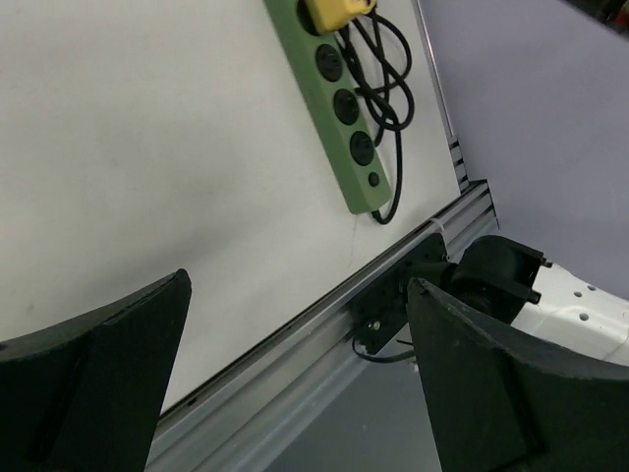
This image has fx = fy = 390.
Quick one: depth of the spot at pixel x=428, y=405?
4.7 in or so.
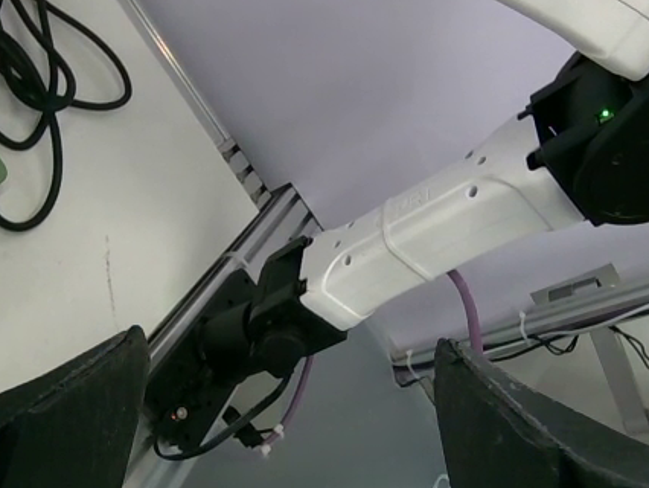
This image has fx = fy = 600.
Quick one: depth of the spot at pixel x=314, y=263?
17.3 in or so.
